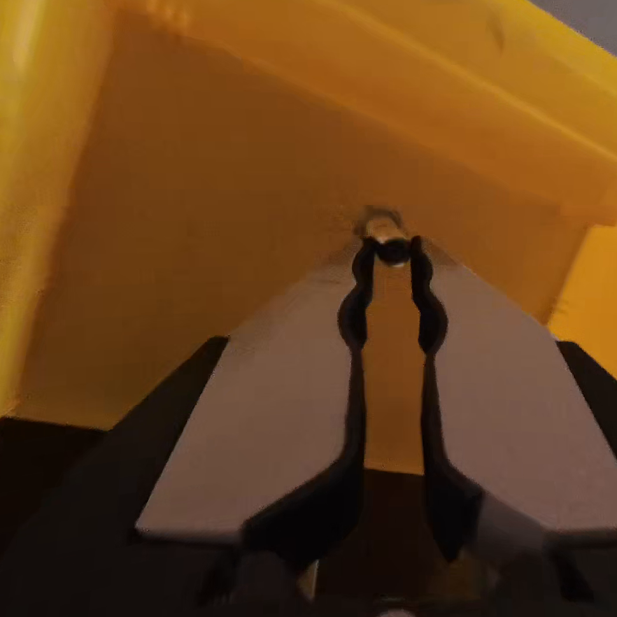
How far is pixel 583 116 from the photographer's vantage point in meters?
0.093

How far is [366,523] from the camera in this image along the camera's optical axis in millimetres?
184

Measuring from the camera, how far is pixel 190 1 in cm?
12.5

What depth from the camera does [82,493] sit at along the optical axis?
0.075 metres

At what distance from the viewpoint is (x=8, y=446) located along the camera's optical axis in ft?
0.557

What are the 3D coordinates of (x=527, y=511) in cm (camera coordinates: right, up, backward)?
(2.9, -2.6, -6.3)

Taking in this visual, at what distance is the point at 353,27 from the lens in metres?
0.100

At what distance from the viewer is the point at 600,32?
17.4 centimetres

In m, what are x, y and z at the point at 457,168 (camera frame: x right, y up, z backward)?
(0.056, 0.052, -0.180)

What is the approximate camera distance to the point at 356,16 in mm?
94

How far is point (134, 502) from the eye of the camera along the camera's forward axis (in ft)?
0.239

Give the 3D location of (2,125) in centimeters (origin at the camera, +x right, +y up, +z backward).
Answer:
(-5.9, 3.7, -11.3)

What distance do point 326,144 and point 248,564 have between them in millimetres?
139
